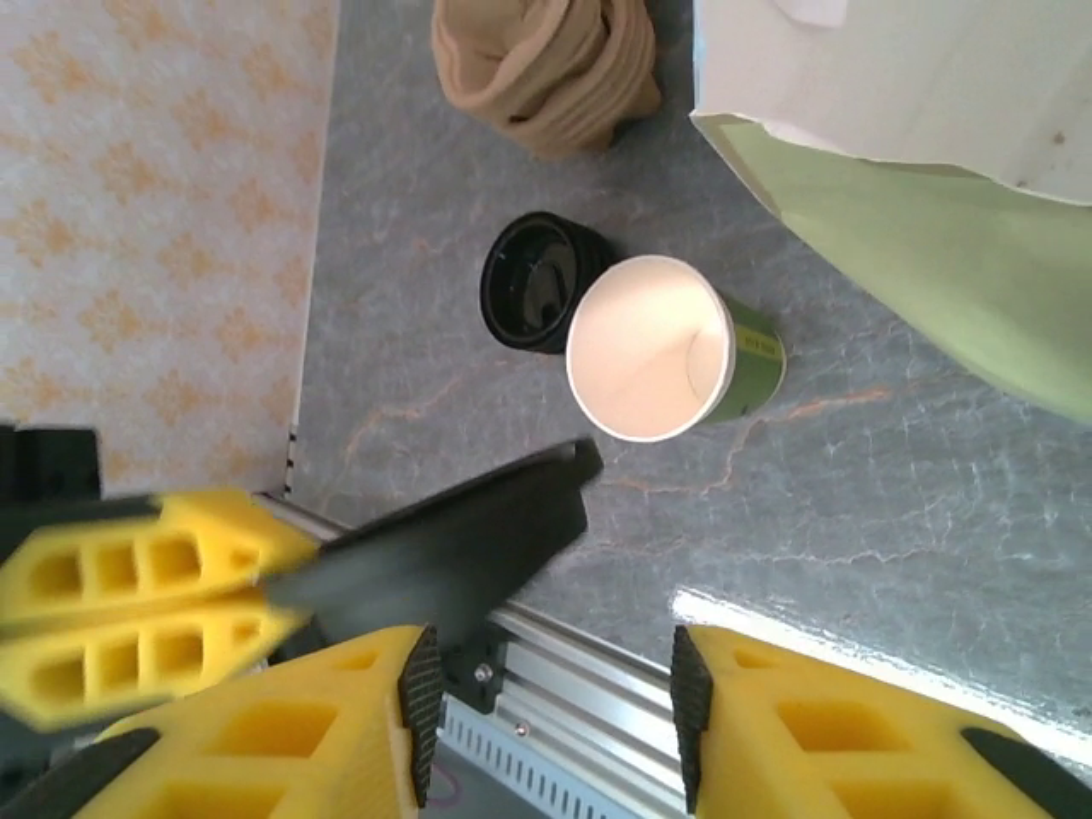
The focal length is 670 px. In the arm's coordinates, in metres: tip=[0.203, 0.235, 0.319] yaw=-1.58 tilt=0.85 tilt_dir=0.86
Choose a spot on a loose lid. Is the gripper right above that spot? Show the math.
Loose lid: at (536, 280)
Where the gripper would land: (960, 501)
Offset right in the image ~ -0.236 m
Offset up in the image ~ 0.137 m
Image right, in the arm's axes = (cos(yaw), sin(yaw)) = (cos(-1.58), sin(-1.58)) = (-0.009, -1.000)
Image up, in the arm's axes = (-sin(yaw), cos(yaw)) = (1.000, -0.009)
Move = offset right * image right + offset up * image up = -0.236 * (-0.009, -1.000) + 0.137 * (1.000, -0.009) = (0.139, 0.235) m
Goal = tip + move = (0.203, 0.235) + (0.139, 0.235) = (0.342, 0.470) m
Length of the move = sqrt(0.139**2 + 0.235**2) = 0.273 m
Lined up (within 0.02 m)? 0.273 >= 0.02, so no
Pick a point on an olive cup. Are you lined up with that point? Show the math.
Olive cup: at (657, 348)
Where the gripper would land: (960, 501)
Offset right in the image ~ -0.147 m
Offset up in the image ~ 0.084 m
Image right, in the arm's axes = (cos(yaw), sin(yaw)) = (cos(-1.58), sin(-1.58)) = (-0.009, -1.000)
Image up, in the arm's axes = (-sin(yaw), cos(yaw)) = (1.000, -0.009)
Move = offset right * image right + offset up * image up = -0.147 * (-0.009, -1.000) + 0.084 * (1.000, -0.009) = (0.085, 0.146) m
Goal = tip + move = (0.203, 0.235) + (0.085, 0.146) = (0.288, 0.381) m
Length of the move = sqrt(0.085**2 + 0.146**2) = 0.169 m
Lined up (within 0.02 m)? 0.169 >= 0.02, so no
